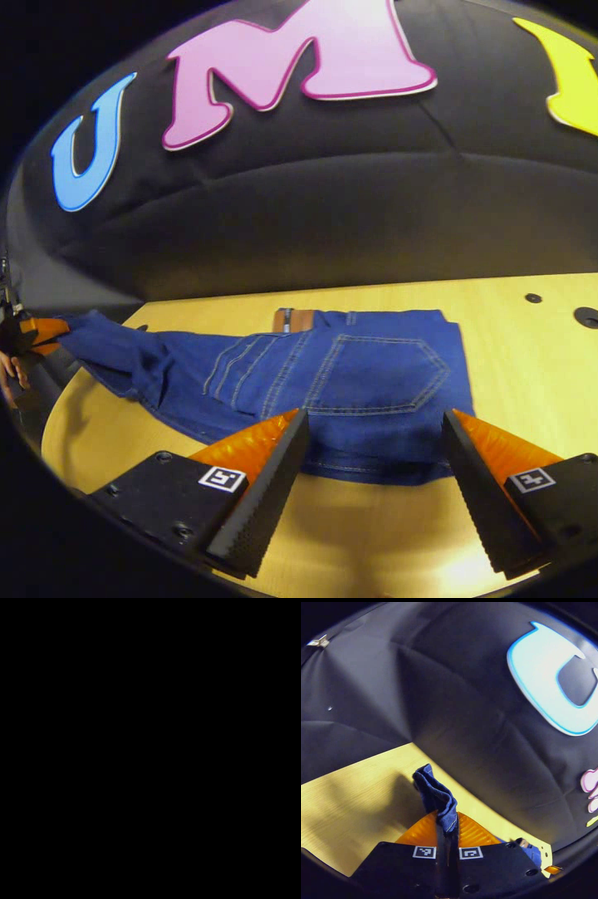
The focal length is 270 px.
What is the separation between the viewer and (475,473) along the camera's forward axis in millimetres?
65

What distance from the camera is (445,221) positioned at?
0.312m

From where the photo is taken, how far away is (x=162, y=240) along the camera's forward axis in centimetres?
46.8

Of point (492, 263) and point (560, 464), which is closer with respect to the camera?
point (560, 464)

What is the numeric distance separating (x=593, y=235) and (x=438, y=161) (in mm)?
315

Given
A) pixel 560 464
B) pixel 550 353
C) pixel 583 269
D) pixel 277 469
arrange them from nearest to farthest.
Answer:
pixel 560 464 < pixel 277 469 < pixel 550 353 < pixel 583 269

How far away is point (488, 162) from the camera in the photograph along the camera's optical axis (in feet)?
0.755

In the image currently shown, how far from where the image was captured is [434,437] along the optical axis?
0.165 meters

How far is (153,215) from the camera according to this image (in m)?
0.424

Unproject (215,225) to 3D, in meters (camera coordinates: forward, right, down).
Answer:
(0.415, -0.146, -0.135)

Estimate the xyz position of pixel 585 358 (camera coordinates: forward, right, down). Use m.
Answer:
(0.161, 0.318, 0.079)

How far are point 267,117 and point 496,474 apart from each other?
1.359 feet

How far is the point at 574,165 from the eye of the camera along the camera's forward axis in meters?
0.167

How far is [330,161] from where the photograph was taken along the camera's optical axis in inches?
11.65

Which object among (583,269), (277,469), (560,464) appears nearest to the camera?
(560,464)

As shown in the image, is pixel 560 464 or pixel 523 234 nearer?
pixel 560 464

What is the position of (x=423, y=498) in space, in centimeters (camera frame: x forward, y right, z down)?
(13.4, 8.0, 17.7)

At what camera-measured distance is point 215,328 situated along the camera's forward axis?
480 mm

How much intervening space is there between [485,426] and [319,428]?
143mm

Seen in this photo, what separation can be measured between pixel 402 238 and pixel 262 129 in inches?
10.45

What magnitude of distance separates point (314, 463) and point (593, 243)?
21.49 inches

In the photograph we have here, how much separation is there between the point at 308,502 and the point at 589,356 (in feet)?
1.154

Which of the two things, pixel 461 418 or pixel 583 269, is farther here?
pixel 583 269
